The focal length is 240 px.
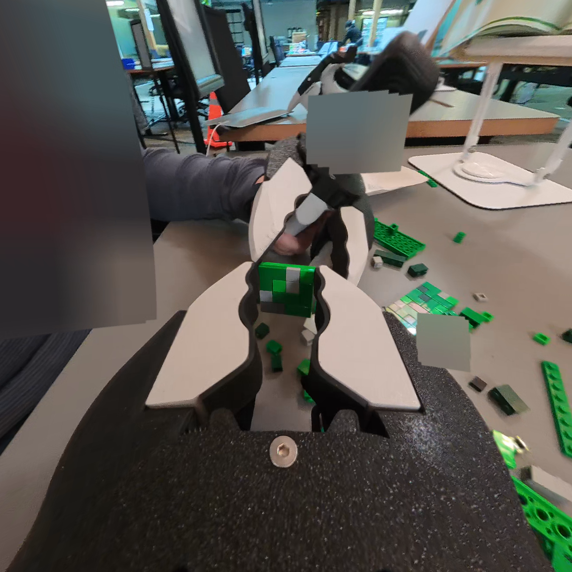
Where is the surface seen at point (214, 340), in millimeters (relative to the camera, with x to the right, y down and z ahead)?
(-24, 18, 80)

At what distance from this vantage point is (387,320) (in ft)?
0.292

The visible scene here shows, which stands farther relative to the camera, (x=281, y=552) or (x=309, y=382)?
(x=309, y=382)

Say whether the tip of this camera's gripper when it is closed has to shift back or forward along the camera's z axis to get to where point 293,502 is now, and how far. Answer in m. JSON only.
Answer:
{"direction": "back", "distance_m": 0.101}

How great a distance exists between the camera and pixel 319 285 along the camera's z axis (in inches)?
4.48

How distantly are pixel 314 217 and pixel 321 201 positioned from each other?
0.050 ft

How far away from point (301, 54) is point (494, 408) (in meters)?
5.913

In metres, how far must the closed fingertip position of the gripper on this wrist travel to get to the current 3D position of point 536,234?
0.345

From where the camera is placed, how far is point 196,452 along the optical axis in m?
0.049

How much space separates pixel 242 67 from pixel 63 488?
1.363m

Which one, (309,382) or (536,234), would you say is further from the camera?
(536,234)

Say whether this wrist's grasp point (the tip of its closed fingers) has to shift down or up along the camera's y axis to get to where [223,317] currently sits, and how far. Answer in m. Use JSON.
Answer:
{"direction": "down", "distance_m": 0.022}

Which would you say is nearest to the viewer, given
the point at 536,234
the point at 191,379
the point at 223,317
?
the point at 191,379

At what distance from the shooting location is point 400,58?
0.483ft

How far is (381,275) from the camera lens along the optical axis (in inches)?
9.88

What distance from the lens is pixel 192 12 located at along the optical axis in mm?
472

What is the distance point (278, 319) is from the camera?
214 mm

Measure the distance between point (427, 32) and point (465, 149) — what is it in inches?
23.25

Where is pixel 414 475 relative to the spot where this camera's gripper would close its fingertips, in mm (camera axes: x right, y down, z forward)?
(25, 46, -97)

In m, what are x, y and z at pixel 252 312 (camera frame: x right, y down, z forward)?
(-0.014, 0.012, 0.104)

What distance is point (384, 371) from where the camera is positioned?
7.0cm

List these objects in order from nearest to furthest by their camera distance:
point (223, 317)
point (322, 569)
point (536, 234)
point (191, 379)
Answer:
point (322, 569), point (191, 379), point (223, 317), point (536, 234)

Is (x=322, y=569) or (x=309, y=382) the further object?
(x=309, y=382)

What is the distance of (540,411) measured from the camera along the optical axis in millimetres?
154

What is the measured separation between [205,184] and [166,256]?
4.05 inches

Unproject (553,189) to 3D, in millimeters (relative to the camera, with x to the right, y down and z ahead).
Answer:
(408, -148, 366)

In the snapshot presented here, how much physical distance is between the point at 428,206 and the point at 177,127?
5089mm
